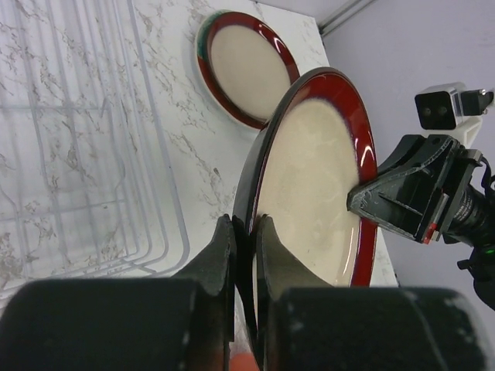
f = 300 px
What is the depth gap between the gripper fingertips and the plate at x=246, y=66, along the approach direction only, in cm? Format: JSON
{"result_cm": 38.5}
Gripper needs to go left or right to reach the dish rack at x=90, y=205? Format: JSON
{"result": "left"}
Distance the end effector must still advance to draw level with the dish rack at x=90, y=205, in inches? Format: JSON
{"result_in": 4.7}
